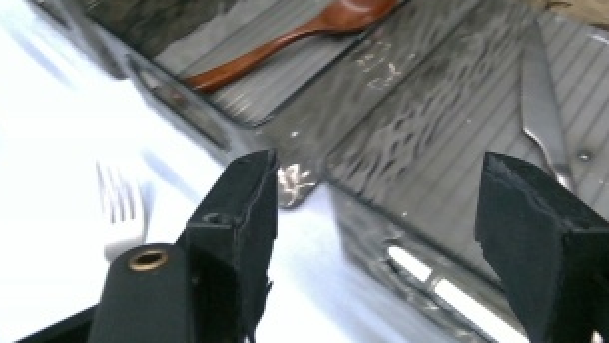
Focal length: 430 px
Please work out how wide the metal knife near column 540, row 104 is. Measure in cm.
Looks like 2.2 cm.

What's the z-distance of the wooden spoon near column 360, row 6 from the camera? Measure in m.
Somewhere near 0.310 m.

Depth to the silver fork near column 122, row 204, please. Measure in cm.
Maybe 25.5 cm.

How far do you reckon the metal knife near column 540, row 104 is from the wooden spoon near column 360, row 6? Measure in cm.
Approximately 13.9 cm.

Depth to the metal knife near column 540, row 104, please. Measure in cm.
I'd estimate 26.2 cm.

